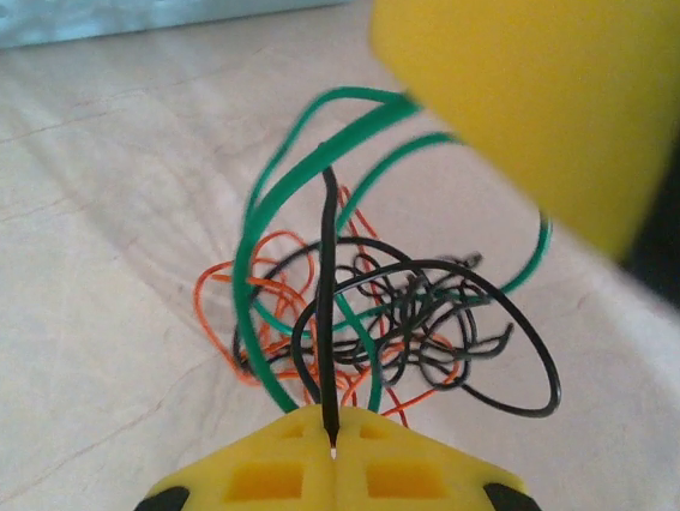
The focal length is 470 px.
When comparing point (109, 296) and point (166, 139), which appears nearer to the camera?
point (109, 296)

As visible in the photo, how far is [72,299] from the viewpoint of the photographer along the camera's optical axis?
0.170m

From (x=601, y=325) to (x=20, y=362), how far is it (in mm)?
258

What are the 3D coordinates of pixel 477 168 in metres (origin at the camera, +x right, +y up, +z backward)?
(0.072, 0.045, -0.246)

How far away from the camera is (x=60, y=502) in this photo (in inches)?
6.01

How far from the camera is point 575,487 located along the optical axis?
212 mm

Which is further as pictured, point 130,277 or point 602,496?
point 602,496

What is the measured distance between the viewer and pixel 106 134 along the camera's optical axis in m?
0.191

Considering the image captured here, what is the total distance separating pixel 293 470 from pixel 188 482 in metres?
0.015

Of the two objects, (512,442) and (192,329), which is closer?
(192,329)

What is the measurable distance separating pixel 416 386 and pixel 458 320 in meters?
0.035

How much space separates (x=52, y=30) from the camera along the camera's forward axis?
0.600 ft

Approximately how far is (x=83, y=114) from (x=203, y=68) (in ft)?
0.183

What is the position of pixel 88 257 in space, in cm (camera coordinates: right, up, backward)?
(-9.6, -0.1, -17.6)

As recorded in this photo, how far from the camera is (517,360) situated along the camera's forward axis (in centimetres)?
22.1

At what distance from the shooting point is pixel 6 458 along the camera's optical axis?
0.496ft

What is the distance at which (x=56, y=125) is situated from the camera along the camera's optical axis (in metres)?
0.186

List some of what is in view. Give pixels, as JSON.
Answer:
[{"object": "cables", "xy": [397, 310]}]
